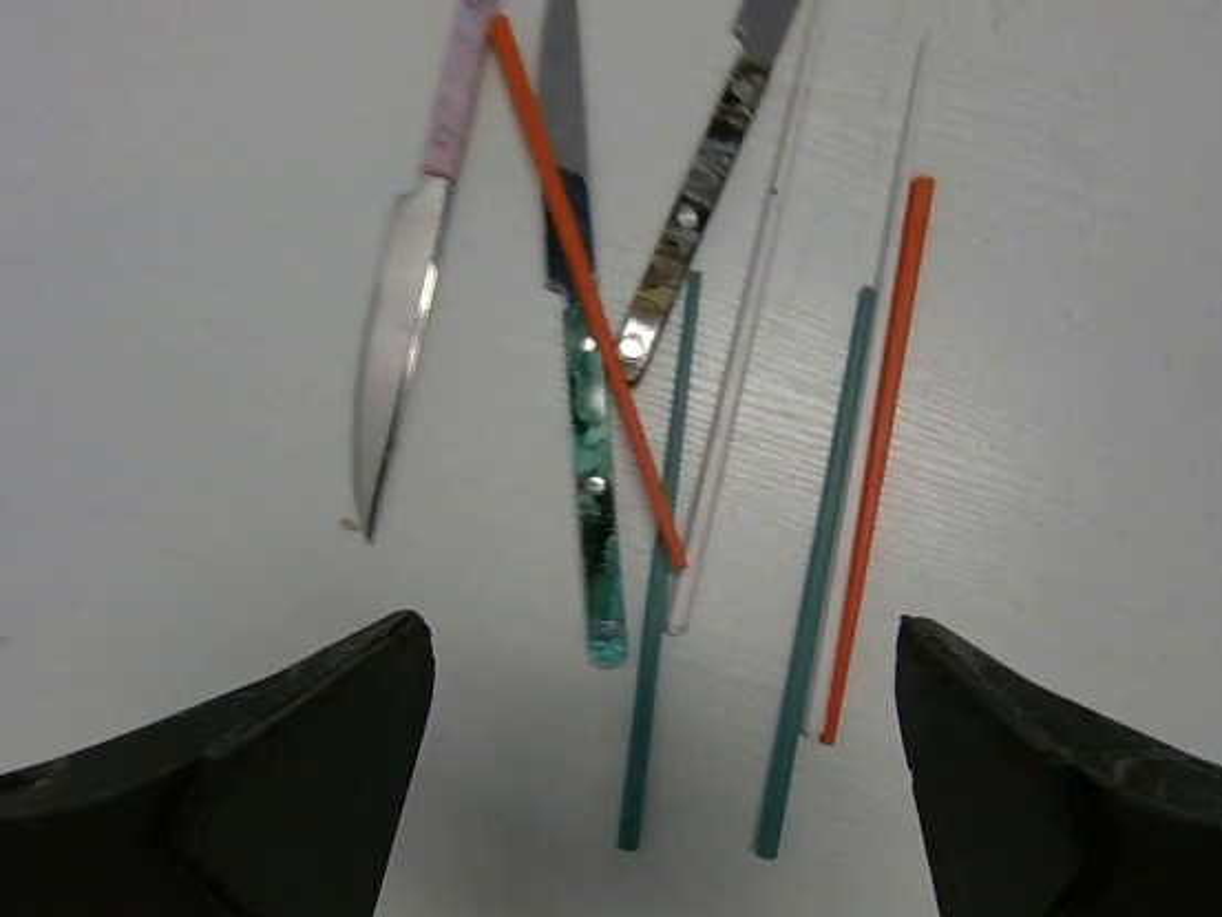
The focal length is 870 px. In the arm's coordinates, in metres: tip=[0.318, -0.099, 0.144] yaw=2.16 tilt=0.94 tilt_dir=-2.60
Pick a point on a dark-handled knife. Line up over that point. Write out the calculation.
Dark-handled knife: at (562, 78)
Going straight down, the gripper lands at: (651, 614)
Error right in the picture ≈ -0.030 m
Error up in the picture ≈ 0.175 m
Picture right, in the arm's axes = (cos(yaw), sin(yaw)) = (cos(2.16), sin(2.16)) = (-0.556, 0.831)
Picture up, in the arm's axes = (-sin(yaw), cos(yaw)) = (-0.831, -0.556)
Move = error right × picture right + error up × picture up = -0.030 × (-0.556, 0.831) + 0.175 × (-0.831, -0.556) = (-0.129, -0.122) m
Target = tip + move = (0.318, -0.099) + (-0.129, -0.122) = (0.189, -0.221) m
Distance to move = √((-0.129)² + (-0.122)²) = 0.178 m
Lined up before the move (within 0.02 m)? 0.178 ≥ 0.02, so no
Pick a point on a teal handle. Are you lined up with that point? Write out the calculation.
Teal handle: at (606, 630)
Going straight down, the gripper lands at: (651, 614)
Error right in the picture ≈ -0.015 m
Error up in the picture ≈ -0.006 m
Picture right, in the arm's axes = (cos(yaw), sin(yaw)) = (cos(2.16), sin(2.16)) = (-0.556, 0.831)
Picture up, in the arm's axes = (-sin(yaw), cos(yaw)) = (-0.831, -0.556)
Move = error right × picture right + error up × picture up = -0.015 × (-0.556, 0.831) + (-0.006) × (-0.831, -0.556) = (0.013, -0.009) m
Target = tip + move = (0.318, -0.099) + (0.013, -0.009) = (0.331, -0.108) m
Distance to move = √(0.013² + (-0.009)²) = 0.016 m
Lined up (within 0.02 m)? 0.016 < 0.02, so yes
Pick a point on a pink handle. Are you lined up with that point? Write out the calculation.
Pink handle: at (469, 49)
Going straight down, the gripper lands at: (651, 614)
Error right in the picture ≈ -0.061 m
Error up in the picture ≈ 0.184 m
Picture right, in the arm's axes = (cos(yaw), sin(yaw)) = (cos(2.16), sin(2.16)) = (-0.556, 0.831)
Picture up, in the arm's axes = (-sin(yaw), cos(yaw)) = (-0.831, -0.556)
Move = error right × picture right + error up × picture up = -0.061 × (-0.556, 0.831) + 0.184 × (-0.831, -0.556) = (-0.119, -0.153) m
Target = tip + move = (0.318, -0.099) + (-0.119, -0.153) = (0.199, -0.252) m
Distance to move = √((-0.119)² + (-0.153)²) = 0.194 m
Lined up (within 0.02 m)? 0.194 ≥ 0.02, so no
